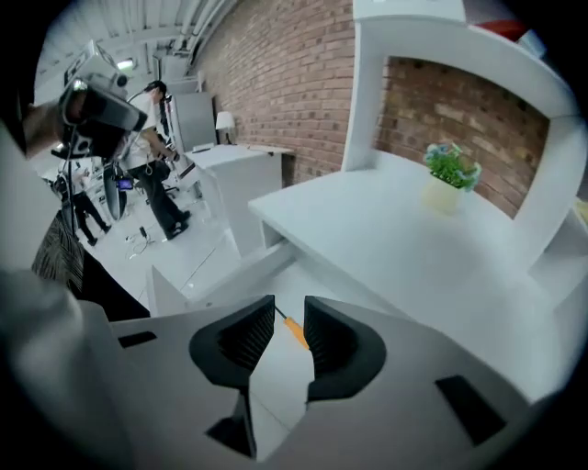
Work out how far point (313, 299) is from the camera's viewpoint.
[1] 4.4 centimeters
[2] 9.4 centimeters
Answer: [2] 9.4 centimeters
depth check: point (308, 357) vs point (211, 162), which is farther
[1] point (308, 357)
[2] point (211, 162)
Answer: [2] point (211, 162)
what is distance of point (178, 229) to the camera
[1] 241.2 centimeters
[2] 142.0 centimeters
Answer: [2] 142.0 centimeters
